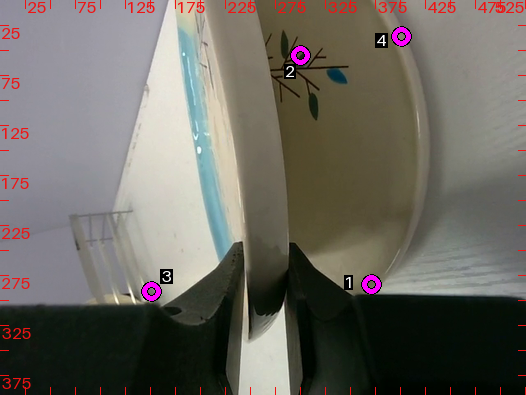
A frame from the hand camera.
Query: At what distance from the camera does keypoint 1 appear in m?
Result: 0.165m
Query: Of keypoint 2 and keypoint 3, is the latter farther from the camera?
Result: Yep
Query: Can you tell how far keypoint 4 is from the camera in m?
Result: 0.126m
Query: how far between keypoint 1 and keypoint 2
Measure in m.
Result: 0.119m
